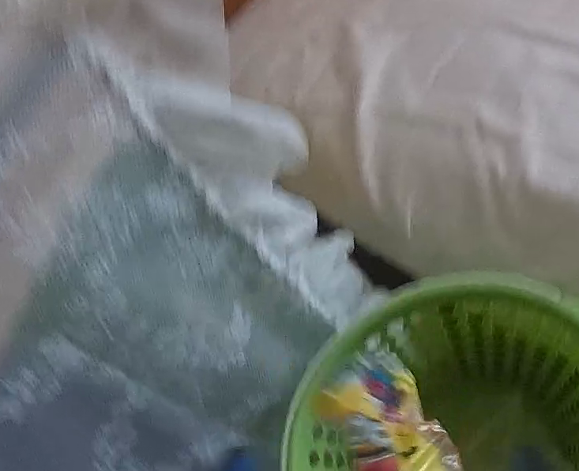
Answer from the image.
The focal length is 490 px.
### Pick the nearer of the spot at pixel [482, 312] and the spot at pixel [412, 200].
the spot at pixel [482, 312]

### Pick the nearer of the spot at pixel [114, 418] and the spot at pixel [2, 378].
the spot at pixel [2, 378]

### Pick the nearer of the spot at pixel [336, 197] and the spot at pixel [291, 401].
the spot at pixel [291, 401]

### How far back from the lens is the spot at pixel [263, 452]? Round it. Spell it out.
thirty-nine centimetres

### Please estimate how far the spot at pixel [263, 452] lies from the spot at pixel [482, 312]. Round it. Spell it out.
twenty-two centimetres

